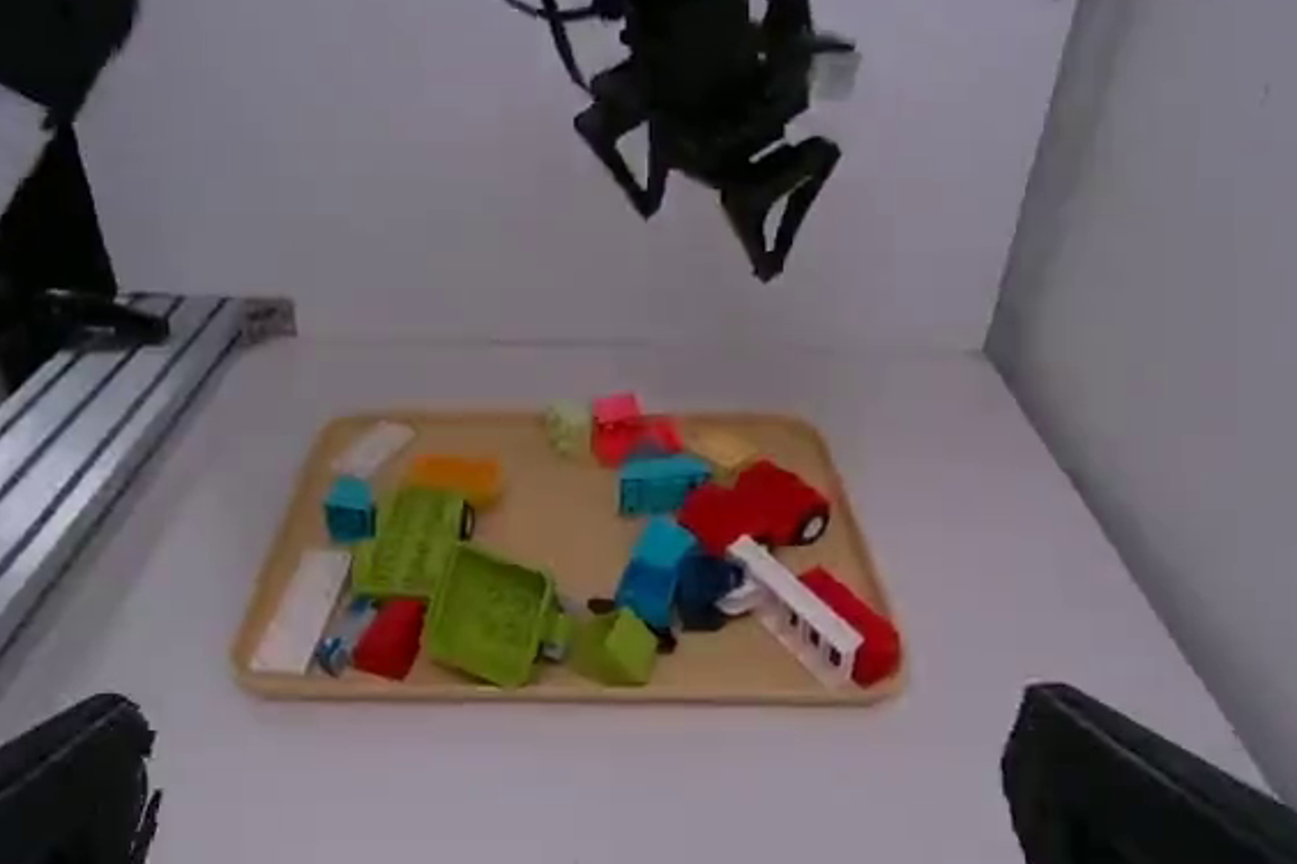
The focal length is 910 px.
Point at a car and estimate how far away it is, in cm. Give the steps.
Location: (770, 508)
Opposite edges: (677, 514), (826, 498)
Size in pixels = √((826 − 677)² + (514 − 498)²) = 150 px
True size ≈ 9.9 cm
Depth = focal length × true size ÷ size in pixels = 910 × 9.9 ÷ 150 = 60.1 cm
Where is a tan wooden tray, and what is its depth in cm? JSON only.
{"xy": [556, 524], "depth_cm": 61.0}
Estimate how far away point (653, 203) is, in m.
0.555
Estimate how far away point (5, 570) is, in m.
0.526
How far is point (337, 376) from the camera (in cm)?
77.5
